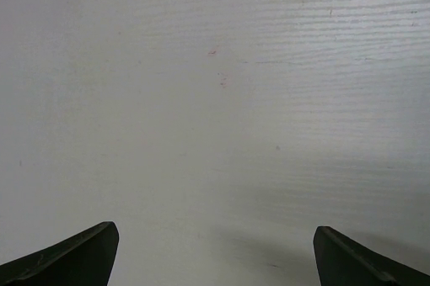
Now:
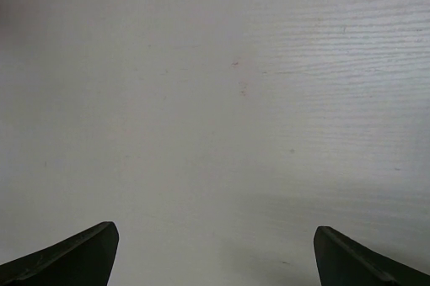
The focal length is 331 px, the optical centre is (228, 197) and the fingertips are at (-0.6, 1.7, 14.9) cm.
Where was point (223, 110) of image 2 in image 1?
[202, 103]
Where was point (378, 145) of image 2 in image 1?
[370, 138]
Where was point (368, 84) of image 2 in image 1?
[358, 74]
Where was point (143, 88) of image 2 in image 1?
[117, 82]
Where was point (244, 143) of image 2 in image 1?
[225, 138]
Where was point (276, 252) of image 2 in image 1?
[268, 242]
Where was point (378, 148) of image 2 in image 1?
[370, 142]
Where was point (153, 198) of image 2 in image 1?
[135, 196]
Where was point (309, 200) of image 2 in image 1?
[298, 191]
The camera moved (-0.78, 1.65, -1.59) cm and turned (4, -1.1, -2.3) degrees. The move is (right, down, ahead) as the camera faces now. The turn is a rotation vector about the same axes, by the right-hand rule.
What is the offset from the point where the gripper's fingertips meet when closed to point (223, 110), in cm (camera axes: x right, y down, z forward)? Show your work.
Same point in image 1: (202, 103)
Lens distortion: small
Corrected for the turn = (202, 103) rotated by (-4, 1.1, 2.3) degrees = (212, 127)
Parallax in y = 127 - 110 = 17 px
Pixels from centre = 127 - 197 = -70 px
Depth = (focal length · move down - pixels from centre · move ahead) / parallax = (331 · 1.65 - (-70) · (-1.59)) / 17 = (546.15 - 111.3) / 17 = 434.85 / 17 = 25.6 cm
Right of the camera = (x - centre x) · depth / focal length = (223 - 228) · 25.6 / 331 = -0.4 cm
Down from the camera = (y - centre y) · depth / focal length = (110 - 197) · 25.6 / 331 = -6.7 cm
Offset = (right, down, depth) - fingertips = (-0.4, -6.7, 25.6) - (-0.6, 1.7, 14.9) = (0.2, -8.4, 10.7) cm
Is that point where the fingertips would close? no
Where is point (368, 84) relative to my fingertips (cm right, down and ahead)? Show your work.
Same point in image 1: (358, 74)
Lens distortion: small
Corrected for the turn = (358, 74) rotated by (-4, 1.1, 2.3) degrees = (367, 104)
Parallax in y = 104 - 84 = 20 px
Pixels from centre = 104 - 197 = -93 px
Depth = (focal length · move down - pixels from centre · move ahead) / parallax = (331 · 1.65 - (-93) · (-1.59)) / 20 = (546.15 - 147.87) / 20 = 398.28 / 20 = 19.9 cm
Right of the camera = (x - centre x) · depth / focal length = (368 - 228) · 19.9 / 331 = 8.4 cm
Down from the camera = (y - centre y) · depth / focal length = (84 - 197) · 19.9 / 331 = -6.8 cm
Offset = (right, down, depth) - fingertips = (8.4, -6.8, 19.9) - (-0.6, 1.7, 14.9) = (9.0, -8.5, 5.0) cm
Is that point where the fingertips would close? no
